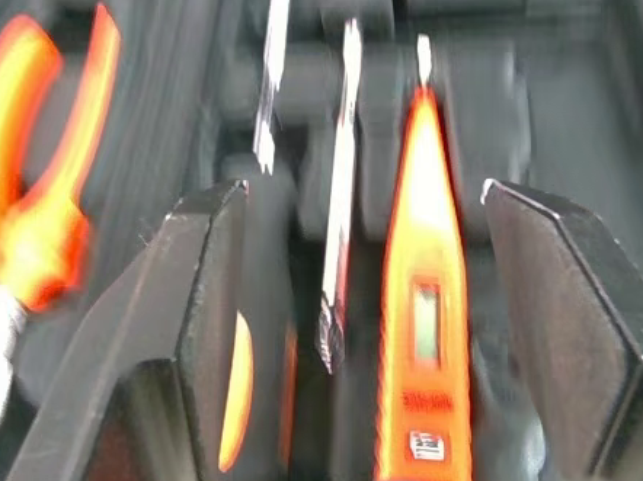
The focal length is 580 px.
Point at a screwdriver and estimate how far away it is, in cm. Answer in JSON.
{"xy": [424, 419], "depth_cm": 10.8}
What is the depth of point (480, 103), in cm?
14.2
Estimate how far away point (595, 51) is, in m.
0.16
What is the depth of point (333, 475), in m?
0.12
